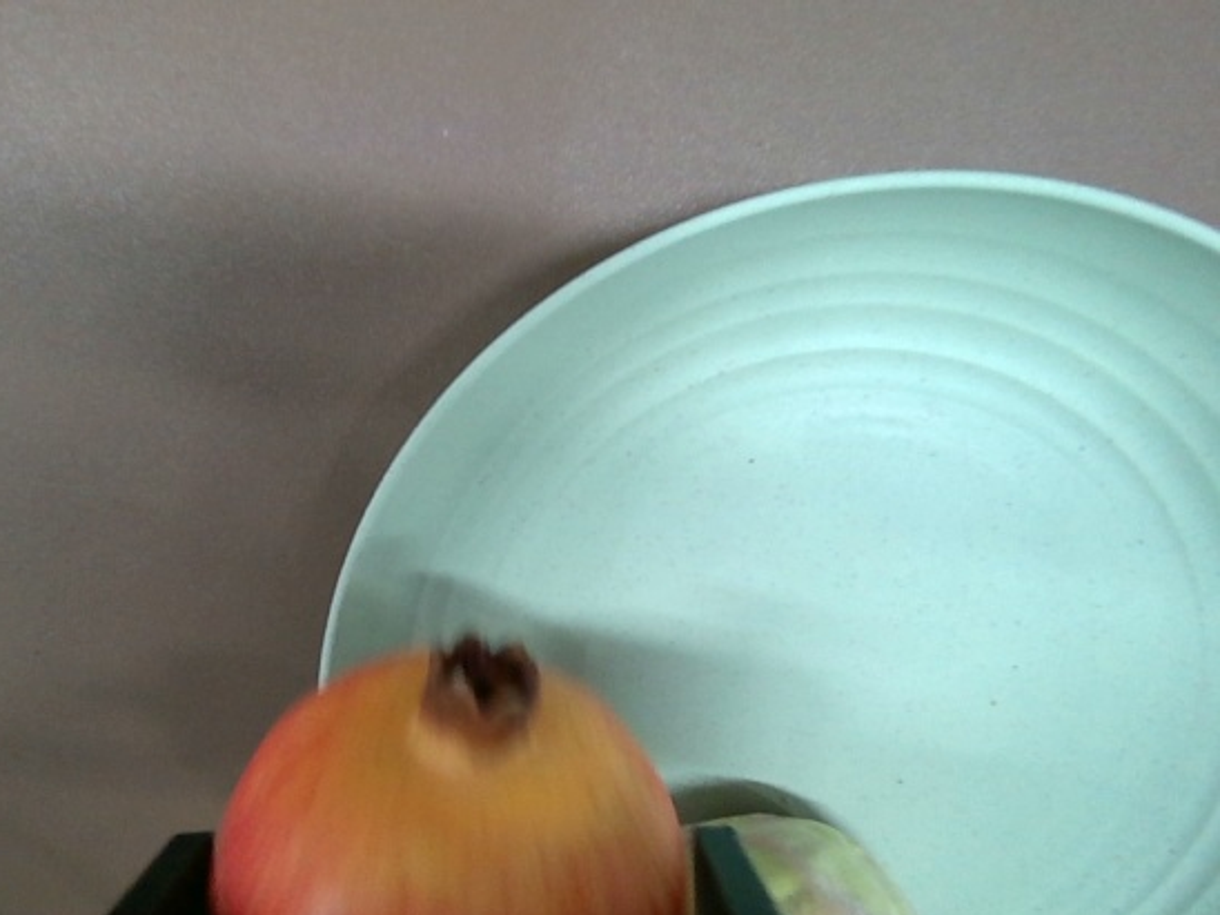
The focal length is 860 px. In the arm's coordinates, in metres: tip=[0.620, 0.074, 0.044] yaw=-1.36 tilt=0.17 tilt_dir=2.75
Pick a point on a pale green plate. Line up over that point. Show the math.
Pale green plate: pixel (842, 477)
Going straight down, the gripper lands at: (481, 749)
Offset right in the picture ≈ 0.076 m
Offset up in the picture ≈ 0.065 m
Picture right, in the arm's axes = (cos(yaw), sin(yaw)) = (cos(-1.36), sin(-1.36)) = (0.209, -0.978)
Picture up, in the arm's axes = (-sin(yaw), cos(yaw)) = (0.978, 0.209)
Move = offset right · picture right + offset up · picture up = 0.076 · (0.209, -0.978) + 0.065 · (0.978, 0.209) = (0.079, -0.061) m
New position = tip + move = (0.620, 0.074) + (0.079, -0.061) = (0.699, 0.013) m
Distance to move = √(0.079² + (-0.061)²) = 0.100 m
Lined up before moving (within 0.02 m)? 0.100 ≥ 0.02, so no
